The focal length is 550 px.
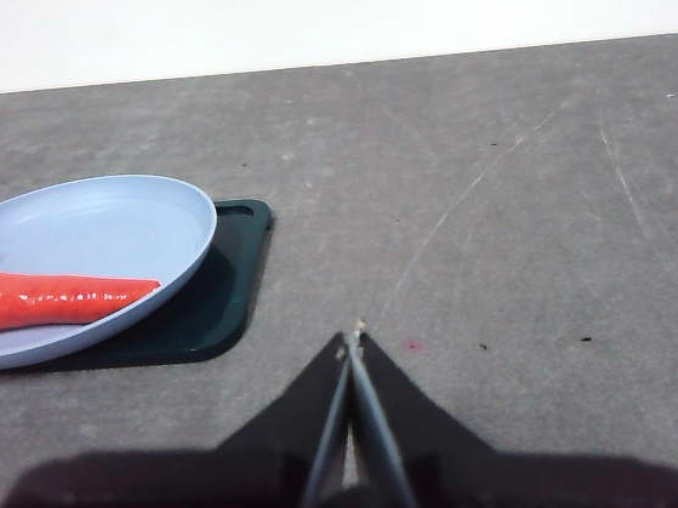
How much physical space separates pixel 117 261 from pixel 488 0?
55.3 centimetres

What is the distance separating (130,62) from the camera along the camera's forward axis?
73.2 cm

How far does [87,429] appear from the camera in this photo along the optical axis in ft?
0.889

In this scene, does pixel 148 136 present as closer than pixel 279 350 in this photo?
No

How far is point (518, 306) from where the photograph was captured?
30.8 cm

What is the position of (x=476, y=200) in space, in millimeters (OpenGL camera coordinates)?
(103, 40, -406)

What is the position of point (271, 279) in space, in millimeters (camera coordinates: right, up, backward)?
(-44, -16, -354)

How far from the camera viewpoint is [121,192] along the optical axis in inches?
16.72

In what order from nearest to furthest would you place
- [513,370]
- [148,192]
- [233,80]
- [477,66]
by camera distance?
[513,370] < [148,192] < [477,66] < [233,80]

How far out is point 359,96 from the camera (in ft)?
2.029

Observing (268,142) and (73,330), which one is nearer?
(73,330)

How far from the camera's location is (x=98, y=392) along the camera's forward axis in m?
0.291

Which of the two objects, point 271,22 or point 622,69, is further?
point 271,22

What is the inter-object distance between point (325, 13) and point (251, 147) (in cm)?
26.4

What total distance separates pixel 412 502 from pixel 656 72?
0.654m

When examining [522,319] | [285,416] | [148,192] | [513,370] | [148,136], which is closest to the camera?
[285,416]

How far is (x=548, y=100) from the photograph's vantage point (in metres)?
0.551

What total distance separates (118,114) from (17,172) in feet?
0.486

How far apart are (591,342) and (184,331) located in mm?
219

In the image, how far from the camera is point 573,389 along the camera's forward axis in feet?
0.847

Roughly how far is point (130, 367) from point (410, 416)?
25.0cm

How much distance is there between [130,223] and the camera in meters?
0.407

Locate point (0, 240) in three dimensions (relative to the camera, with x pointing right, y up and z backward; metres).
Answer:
(-0.241, 0.010, -0.397)
